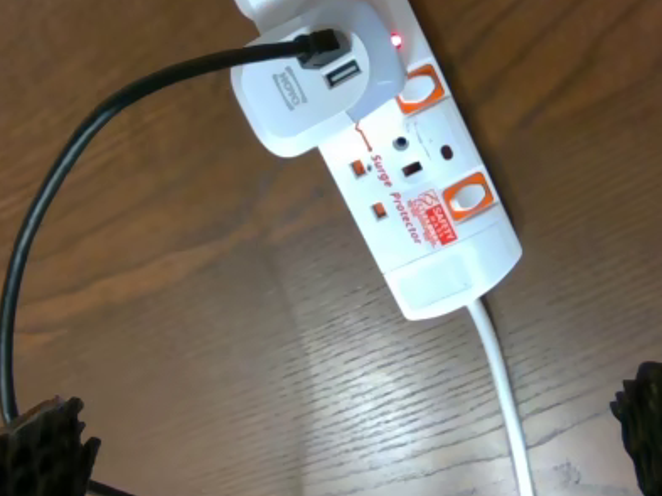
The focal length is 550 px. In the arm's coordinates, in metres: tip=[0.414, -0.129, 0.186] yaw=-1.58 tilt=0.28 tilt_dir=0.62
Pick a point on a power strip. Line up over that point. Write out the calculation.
Power strip: pixel (401, 157)
Where the gripper would land: (393, 231)
Error right in the image ≈ 0.003 m
Error up in the image ≈ 0.034 m
Image right, in the arm's axes = (cos(yaw), sin(yaw)) = (cos(-1.58), sin(-1.58)) = (-0.009, -1.000)
Image up, in the arm's axes = (-sin(yaw), cos(yaw)) = (1.000, -0.009)
Move = error right × image right + error up × image up = 0.003 × (-0.009, -1.000) + 0.034 × (1.000, -0.009) = (0.034, -0.003) m
New position = tip + move = (0.414, -0.129) + (0.034, -0.003) = (0.448, -0.132) m
Distance to move = √(0.034² + (-0.003)²) = 0.034 m
Lined up to begin with (within 0.02 m)? 0.034 ≥ 0.02, so no
